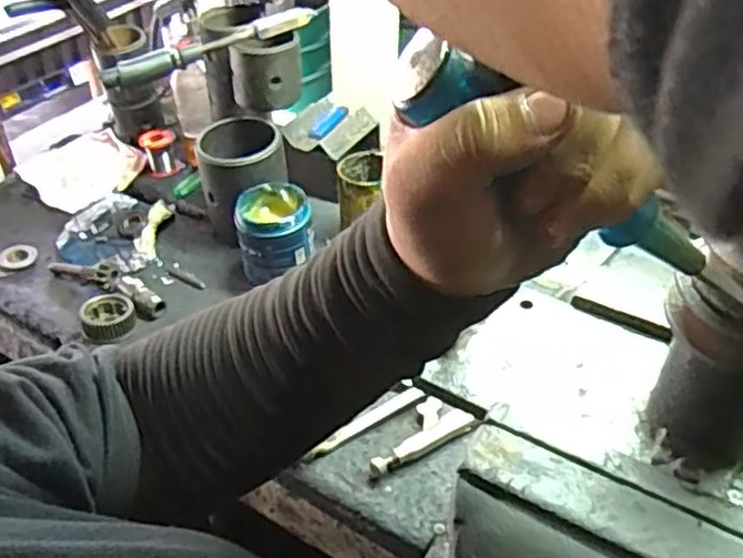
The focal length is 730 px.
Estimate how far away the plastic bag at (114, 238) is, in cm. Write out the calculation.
Endpoints: (59, 259), (174, 212)
Real span ≈ 17.7 cm
Apparent span = √((174 - 59)² + (259 - 212)²) = 124 px
Depth = focal length × real span / apparent span = 730 × 17.7 / 124 = 104.2 cm
